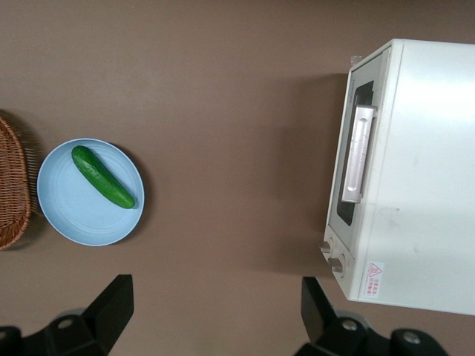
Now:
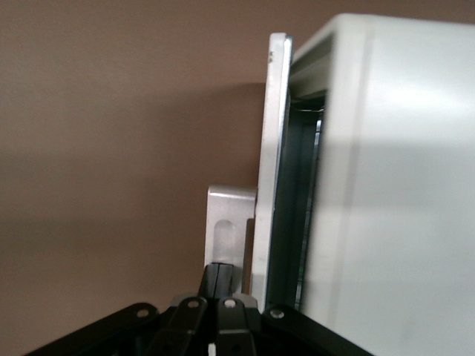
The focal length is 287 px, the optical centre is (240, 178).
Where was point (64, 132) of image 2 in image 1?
[234, 97]
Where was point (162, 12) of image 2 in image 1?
[292, 35]
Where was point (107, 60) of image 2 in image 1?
[260, 59]
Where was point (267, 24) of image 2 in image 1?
[349, 41]
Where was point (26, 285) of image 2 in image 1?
[201, 182]
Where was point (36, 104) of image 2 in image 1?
[222, 81]
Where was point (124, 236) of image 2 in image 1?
[257, 158]
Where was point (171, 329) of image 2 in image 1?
on the gripper
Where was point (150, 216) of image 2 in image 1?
[273, 147]
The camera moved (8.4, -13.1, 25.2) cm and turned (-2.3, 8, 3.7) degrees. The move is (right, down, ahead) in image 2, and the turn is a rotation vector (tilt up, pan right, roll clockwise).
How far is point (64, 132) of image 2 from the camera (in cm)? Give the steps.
Same point in image 1: (234, 97)
Lens distortion: small
Corrected for the turn = (234, 97) rotated by (2.3, -8, -3.7) degrees = (187, 85)
Parallax in x = 187 − 64 = 123 px
Pixels from centre = 187 − 240 = -53 px
Depth = (focal length × move right − pixels from centre × move ahead) ÷ parallax = (287 × 8.4 − (-53) × 25.2) ÷ 123 = (2410.8 − (-1335.6)) ÷ 123 = 3746.4 ÷ 123 = 30.5 cm
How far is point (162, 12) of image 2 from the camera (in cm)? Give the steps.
Same point in image 1: (292, 35)
Lens distortion: small
Corrected for the turn = (292, 35) rotated by (2.3, -8, -3.7) degrees = (242, 21)
Parallax in x = 242 − 162 = 80 px
Pixels from centre = 242 − 240 = 2 px
Depth = (focal length × move right − pixels from centre × move ahead) ÷ parallax = (287 × 8.4 − 2 × 25.2) ÷ 80 = (2410.8 − 50.4) ÷ 80 = 2360.4 ÷ 80 = 29.5 cm
